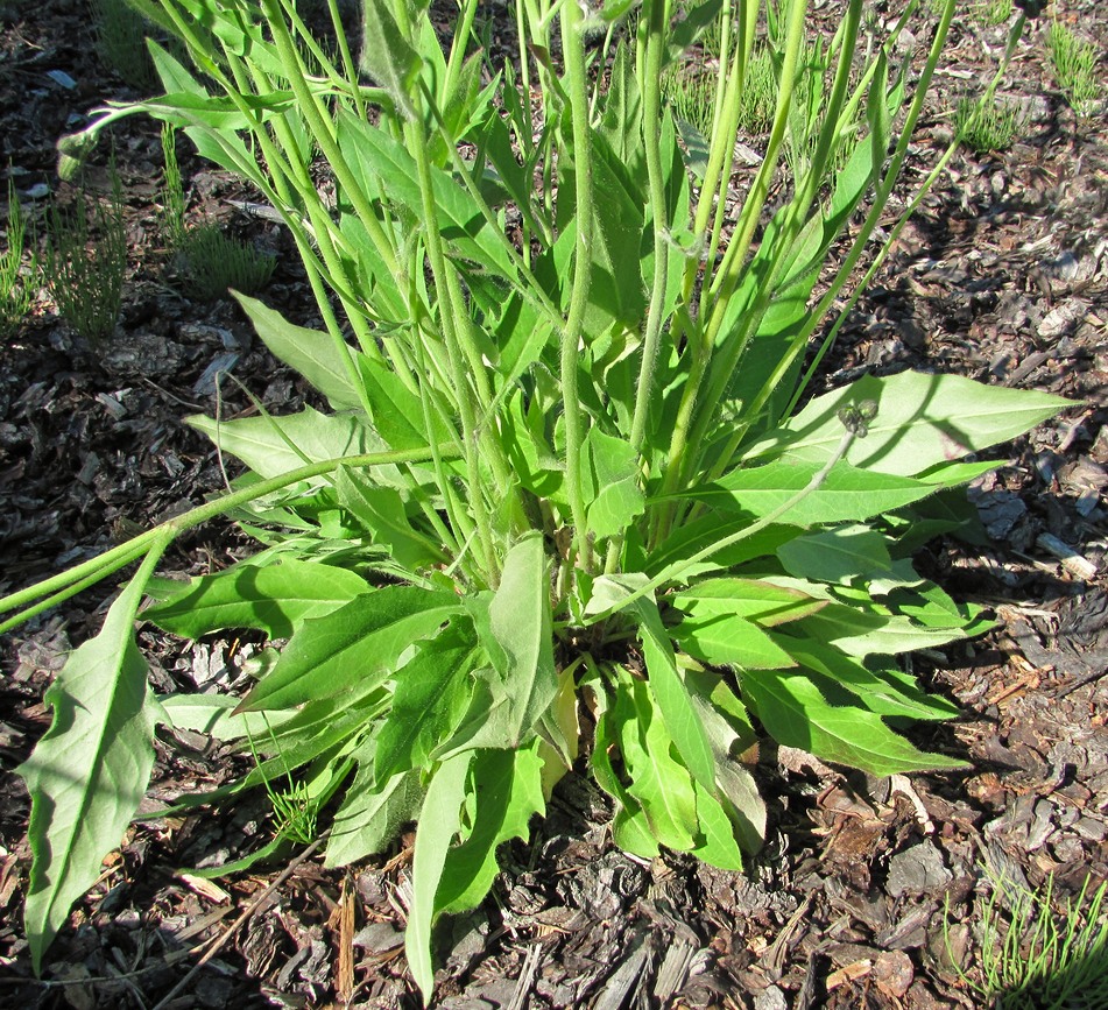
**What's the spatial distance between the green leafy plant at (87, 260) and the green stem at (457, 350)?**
48.2cm

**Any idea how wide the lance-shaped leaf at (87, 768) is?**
5.1cm

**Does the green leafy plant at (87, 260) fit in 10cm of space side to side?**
yes

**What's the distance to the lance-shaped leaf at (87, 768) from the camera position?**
63.9cm

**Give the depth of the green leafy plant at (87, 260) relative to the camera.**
103.3cm

